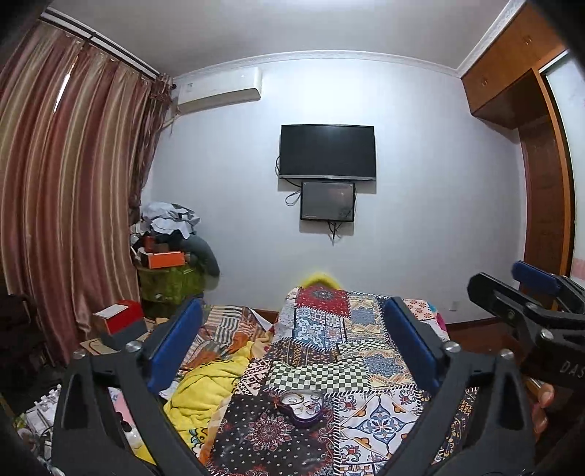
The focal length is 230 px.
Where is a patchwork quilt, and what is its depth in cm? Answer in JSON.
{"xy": [329, 341], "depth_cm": 78.0}
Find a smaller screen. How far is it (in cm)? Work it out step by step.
Pixel: (328, 201)
Edge pixels: (300, 201), (355, 203)
Span in pixels = sqrt((355 - 300)^2 + (203 - 201)^2) = 55 px
Real span ≈ 40.6 cm
Depth = focal length * real span / span in pixels = 230 * 40.6 / 55 = 169.8 cm
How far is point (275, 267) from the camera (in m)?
1.792
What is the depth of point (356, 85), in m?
1.568
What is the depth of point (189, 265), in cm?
163.5
